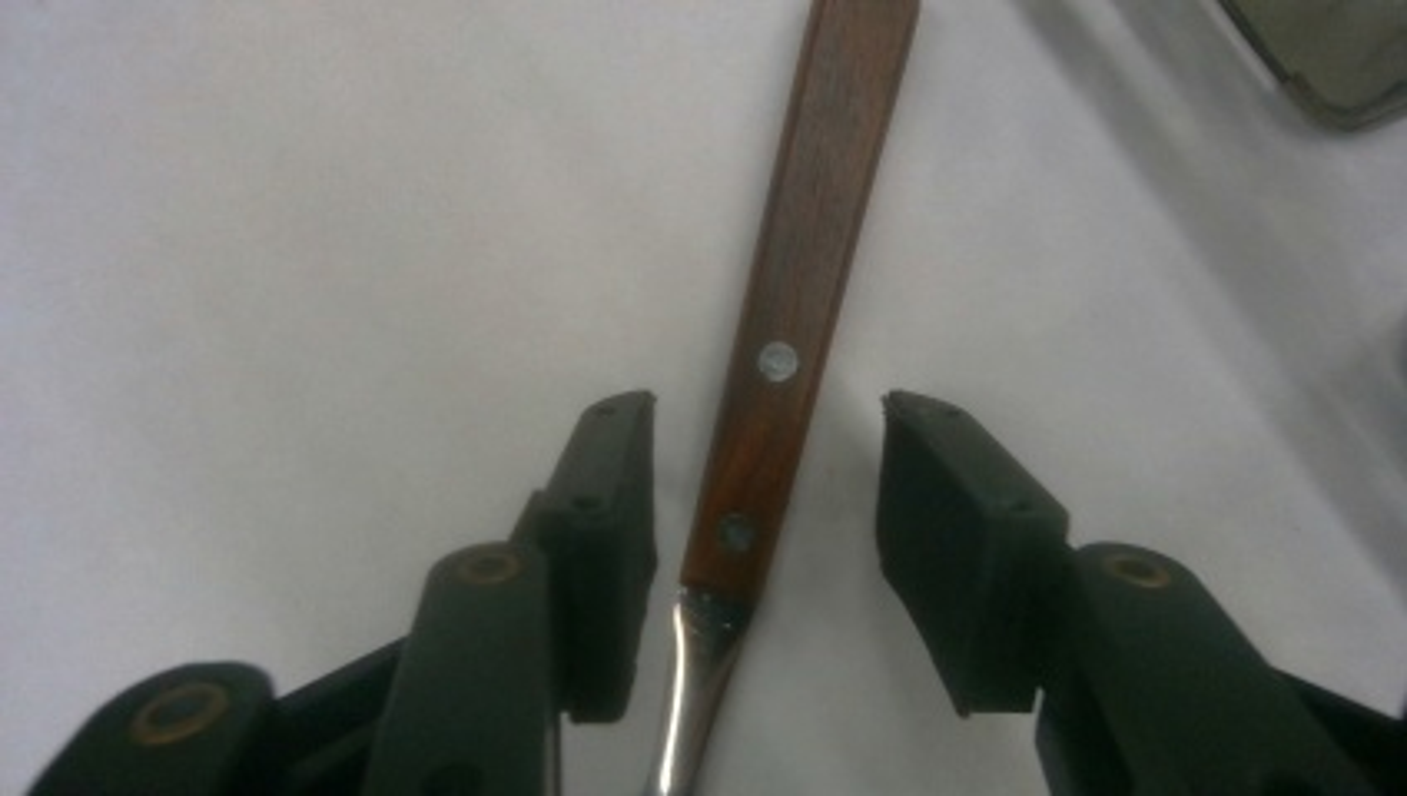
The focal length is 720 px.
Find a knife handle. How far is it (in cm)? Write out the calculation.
Position in the image: (784, 339)
Opposite edges: (750, 280), (840, 304)
Apparent size = sqrt((840 - 750)^2 + (304 - 280)^2) = 93 px
Real size ≈ 1.4 cm
Distance = focal length * real size / apparent size = 720 * 1.4 / 93 = 10.8 cm
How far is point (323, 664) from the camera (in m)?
0.124
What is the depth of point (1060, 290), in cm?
11.7
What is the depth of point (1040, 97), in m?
0.117
